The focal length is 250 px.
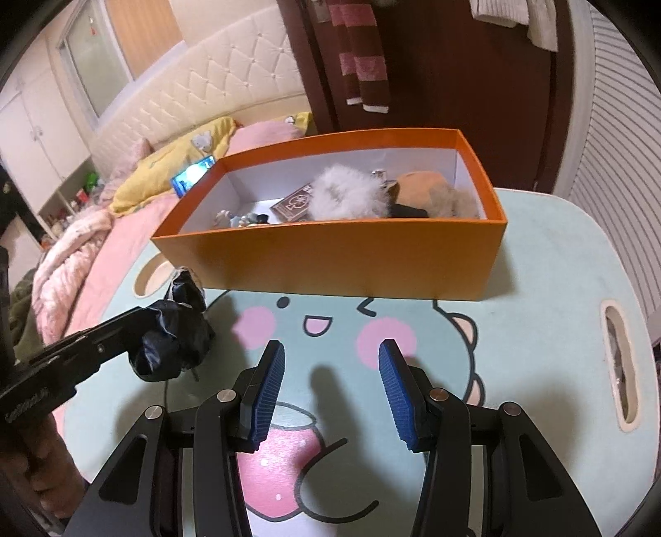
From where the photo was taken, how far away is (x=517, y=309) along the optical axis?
141 mm

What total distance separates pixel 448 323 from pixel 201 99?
43.54 inches

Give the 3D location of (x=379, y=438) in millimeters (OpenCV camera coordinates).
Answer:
(28, 86, 116)

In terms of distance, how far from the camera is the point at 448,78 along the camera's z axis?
0.47m

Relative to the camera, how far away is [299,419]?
0.13 meters

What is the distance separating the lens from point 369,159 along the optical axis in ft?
0.74

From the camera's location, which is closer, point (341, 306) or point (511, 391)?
point (511, 391)

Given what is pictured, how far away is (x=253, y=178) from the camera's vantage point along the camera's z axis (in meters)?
0.27

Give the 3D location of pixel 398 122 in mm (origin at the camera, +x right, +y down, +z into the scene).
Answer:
(214, -479, 649)

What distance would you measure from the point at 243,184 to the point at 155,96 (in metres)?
1.09

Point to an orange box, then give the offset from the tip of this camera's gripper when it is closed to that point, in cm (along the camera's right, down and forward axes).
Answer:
[331, 264], offset (0.0, -4.5, 2.5)

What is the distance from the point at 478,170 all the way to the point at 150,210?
2.927ft

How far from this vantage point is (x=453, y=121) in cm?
57.4

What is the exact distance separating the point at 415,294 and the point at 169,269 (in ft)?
0.92

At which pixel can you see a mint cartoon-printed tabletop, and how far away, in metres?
(537, 289), 0.144 metres

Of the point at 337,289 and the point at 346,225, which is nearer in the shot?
the point at 346,225

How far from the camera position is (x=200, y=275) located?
0.652ft

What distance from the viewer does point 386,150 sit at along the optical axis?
0.21 m

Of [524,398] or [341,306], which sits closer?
[524,398]
